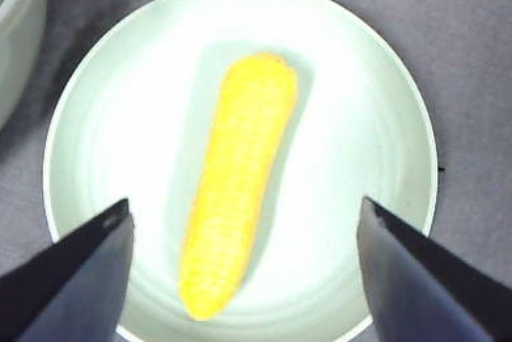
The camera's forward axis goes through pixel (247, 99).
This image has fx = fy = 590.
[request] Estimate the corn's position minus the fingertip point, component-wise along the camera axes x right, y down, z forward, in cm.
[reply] (0.6, -3.1, 16.2)
